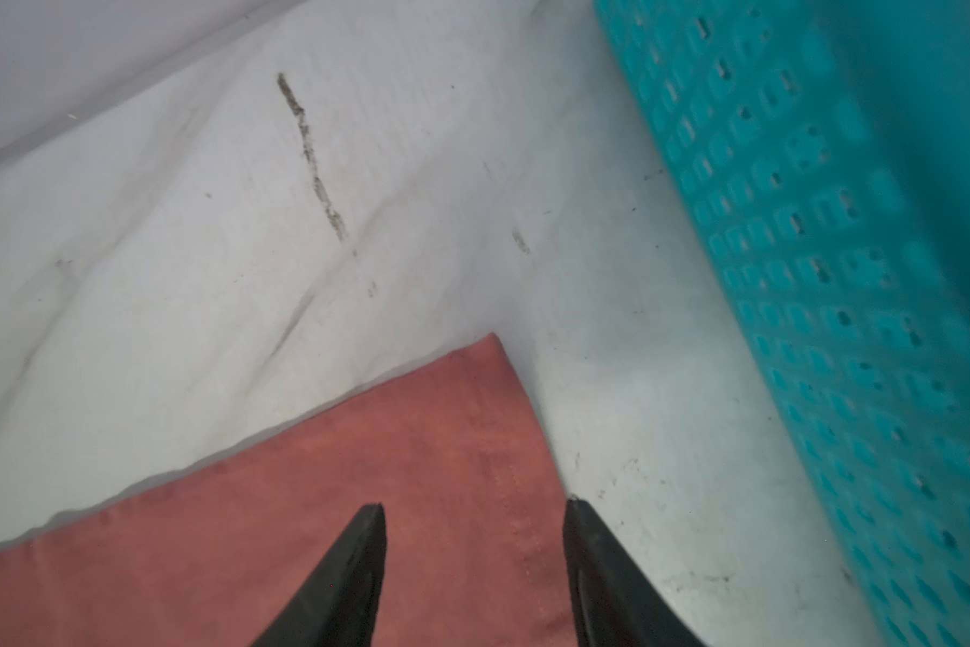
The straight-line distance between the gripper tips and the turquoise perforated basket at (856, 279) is 95 mm.
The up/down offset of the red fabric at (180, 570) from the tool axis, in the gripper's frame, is 63 mm down.
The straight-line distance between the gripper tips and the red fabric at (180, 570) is 134 mm.
